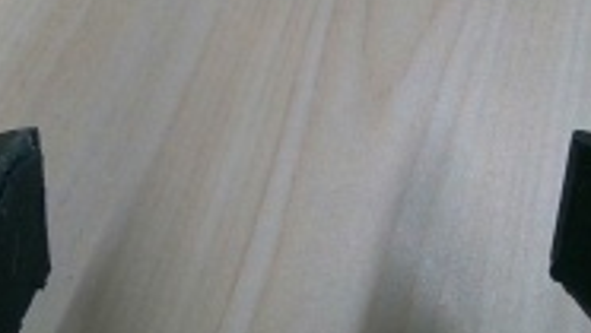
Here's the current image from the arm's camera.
distance pixel column 144, row 137 and pixel column 478, row 163
[A] 354 mm
[B] 115 mm
[C] 202 mm
[D] 66 mm

[D] 66 mm

How far does pixel column 459, row 306 lie from the point of view of this shot?
[A] 128 mm
[B] 17 mm
[C] 33 mm
[D] 65 mm

[A] 128 mm

Can you estimate how far pixel column 214, row 296 is from pixel column 65, row 201?
[A] 15 mm
[B] 32 mm
[C] 147 mm
[D] 69 mm

[B] 32 mm

Less than 200 mm between the lens and pixel column 150, row 290?
[A] Yes
[B] No

[A] Yes

